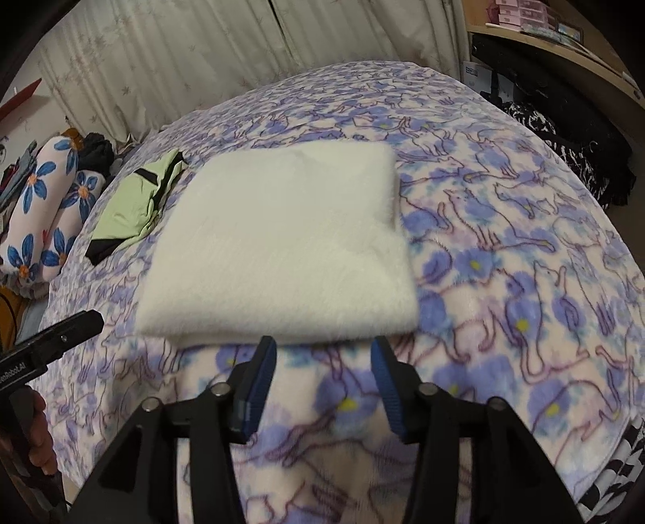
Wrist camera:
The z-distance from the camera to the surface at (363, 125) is 42 centimeters.
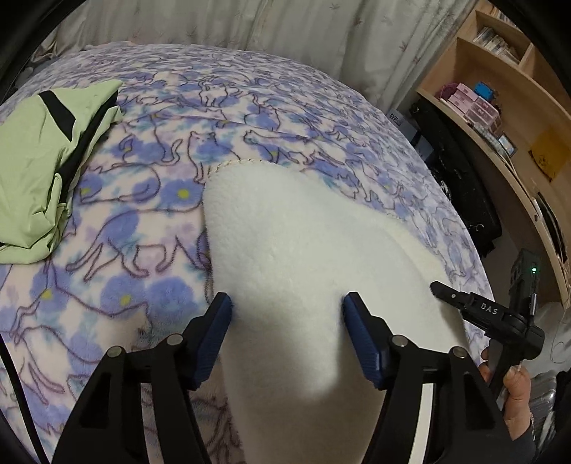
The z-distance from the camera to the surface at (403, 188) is 41 centimeters.
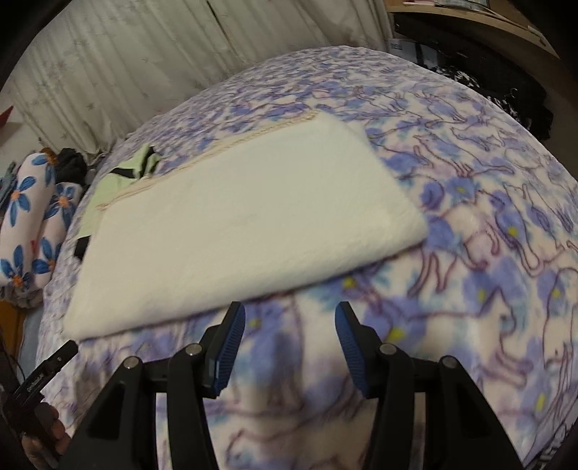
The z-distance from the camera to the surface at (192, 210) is 26 centimeters.
